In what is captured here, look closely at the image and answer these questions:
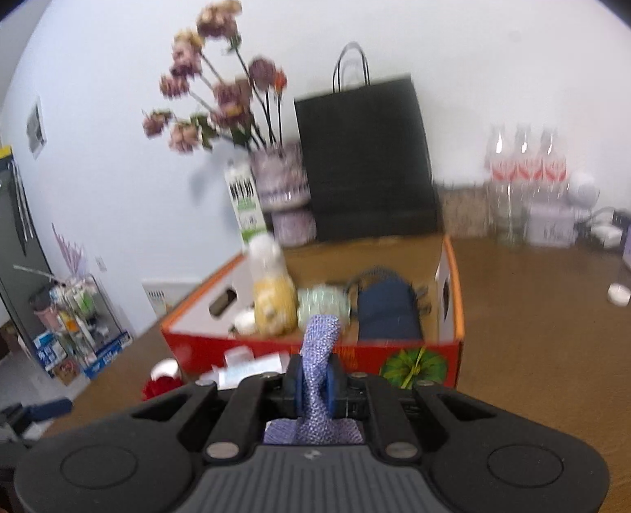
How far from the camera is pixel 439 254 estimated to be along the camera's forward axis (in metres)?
0.41

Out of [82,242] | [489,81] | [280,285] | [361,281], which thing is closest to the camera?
[280,285]

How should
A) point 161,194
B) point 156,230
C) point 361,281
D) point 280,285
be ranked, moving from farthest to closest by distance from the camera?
point 156,230 → point 161,194 → point 361,281 → point 280,285

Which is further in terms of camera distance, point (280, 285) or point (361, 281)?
point (361, 281)

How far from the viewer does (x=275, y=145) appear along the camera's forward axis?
24.56 inches

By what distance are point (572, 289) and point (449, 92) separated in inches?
18.12

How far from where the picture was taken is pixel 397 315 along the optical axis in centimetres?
30.2

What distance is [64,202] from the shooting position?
1.32m

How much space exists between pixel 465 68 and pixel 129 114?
107.5 centimetres

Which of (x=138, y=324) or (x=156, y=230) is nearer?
(x=156, y=230)

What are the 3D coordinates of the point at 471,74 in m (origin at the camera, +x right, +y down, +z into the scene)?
(0.327, -0.398, 0.499)

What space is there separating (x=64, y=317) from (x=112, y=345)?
1.579 ft

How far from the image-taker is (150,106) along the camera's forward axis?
0.84 m

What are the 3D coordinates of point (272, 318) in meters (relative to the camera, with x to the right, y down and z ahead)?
(-0.053, 0.075, 0.362)

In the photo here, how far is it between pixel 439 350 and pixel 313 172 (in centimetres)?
49.4

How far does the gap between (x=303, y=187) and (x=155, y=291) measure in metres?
0.95

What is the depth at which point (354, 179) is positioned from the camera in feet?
1.97

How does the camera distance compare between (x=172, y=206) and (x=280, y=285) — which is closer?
(x=280, y=285)

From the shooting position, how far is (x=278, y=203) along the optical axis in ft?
2.21

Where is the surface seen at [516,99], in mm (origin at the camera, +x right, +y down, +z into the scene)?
(423, -350, 479)

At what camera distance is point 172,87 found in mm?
549

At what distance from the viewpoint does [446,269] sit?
35.2cm

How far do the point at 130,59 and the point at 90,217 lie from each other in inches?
33.74
